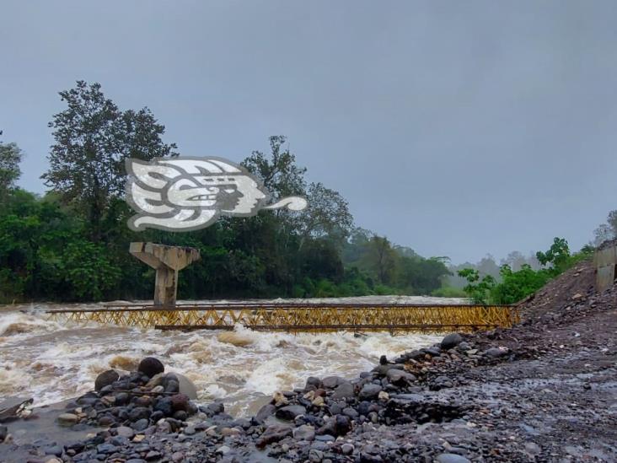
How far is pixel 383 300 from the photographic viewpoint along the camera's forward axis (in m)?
30.1

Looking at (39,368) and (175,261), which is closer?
(39,368)

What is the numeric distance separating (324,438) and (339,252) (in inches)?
1502

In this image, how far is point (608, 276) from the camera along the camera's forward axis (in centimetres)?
1044

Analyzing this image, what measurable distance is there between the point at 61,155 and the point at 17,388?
22513 mm

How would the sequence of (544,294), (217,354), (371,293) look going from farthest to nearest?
(371,293)
(544,294)
(217,354)

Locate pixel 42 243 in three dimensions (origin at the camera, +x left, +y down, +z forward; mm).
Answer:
(13568, 602, 22703)

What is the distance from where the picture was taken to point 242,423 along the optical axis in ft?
14.0

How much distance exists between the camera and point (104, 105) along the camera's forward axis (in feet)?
86.6

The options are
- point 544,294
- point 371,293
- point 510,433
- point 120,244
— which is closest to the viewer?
point 510,433

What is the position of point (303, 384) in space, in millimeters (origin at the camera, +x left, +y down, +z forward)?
(68, 2249, 6559)

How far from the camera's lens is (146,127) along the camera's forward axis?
27.0 metres

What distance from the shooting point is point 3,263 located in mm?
22516

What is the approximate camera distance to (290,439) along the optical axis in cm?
369

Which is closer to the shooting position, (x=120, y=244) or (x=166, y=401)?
(x=166, y=401)

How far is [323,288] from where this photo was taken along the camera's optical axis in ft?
122

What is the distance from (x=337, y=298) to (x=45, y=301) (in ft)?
68.0

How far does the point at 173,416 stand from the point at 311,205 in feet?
113

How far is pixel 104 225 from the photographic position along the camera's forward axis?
26266 mm

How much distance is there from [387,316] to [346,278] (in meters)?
29.3

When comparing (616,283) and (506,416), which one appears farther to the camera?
(616,283)

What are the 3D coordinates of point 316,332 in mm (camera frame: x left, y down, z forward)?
(-206, 2596, 11422)

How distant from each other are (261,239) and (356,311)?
72.5 feet
